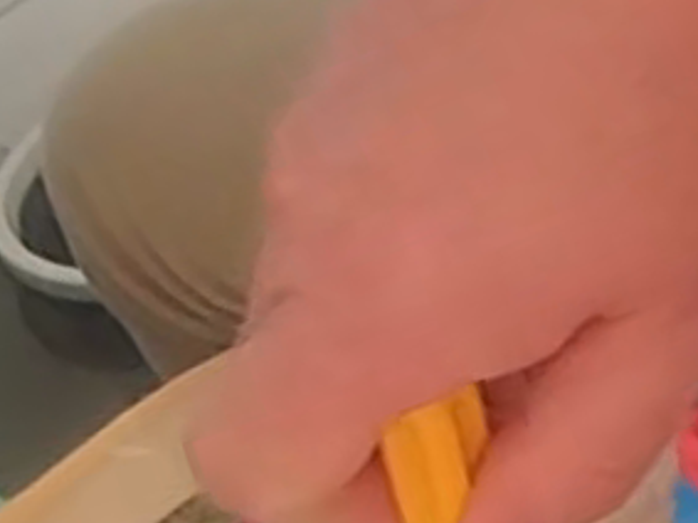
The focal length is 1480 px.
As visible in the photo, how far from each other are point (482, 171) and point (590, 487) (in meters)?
0.055

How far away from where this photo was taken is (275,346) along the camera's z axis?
220 millimetres

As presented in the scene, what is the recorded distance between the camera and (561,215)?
8.28 inches

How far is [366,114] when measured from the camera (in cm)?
22.3

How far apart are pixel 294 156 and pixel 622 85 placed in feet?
0.173

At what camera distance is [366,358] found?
0.701 feet

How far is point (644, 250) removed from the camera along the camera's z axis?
0.701ft

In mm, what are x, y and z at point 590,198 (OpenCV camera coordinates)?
(35, -9, 211)

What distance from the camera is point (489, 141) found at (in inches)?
8.33

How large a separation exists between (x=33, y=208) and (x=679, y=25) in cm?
71.9

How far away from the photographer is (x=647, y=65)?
0.211 meters

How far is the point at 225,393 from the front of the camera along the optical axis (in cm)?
22.4

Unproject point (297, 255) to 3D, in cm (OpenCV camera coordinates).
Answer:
(-0.8, -0.1, 22.1)

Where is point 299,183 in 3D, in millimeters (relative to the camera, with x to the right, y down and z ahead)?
(-7, -12, 227)

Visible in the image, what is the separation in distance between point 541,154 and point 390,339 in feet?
0.112

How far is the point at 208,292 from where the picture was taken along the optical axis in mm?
508

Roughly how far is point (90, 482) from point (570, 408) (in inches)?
10.38

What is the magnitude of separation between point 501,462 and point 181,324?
28.9cm
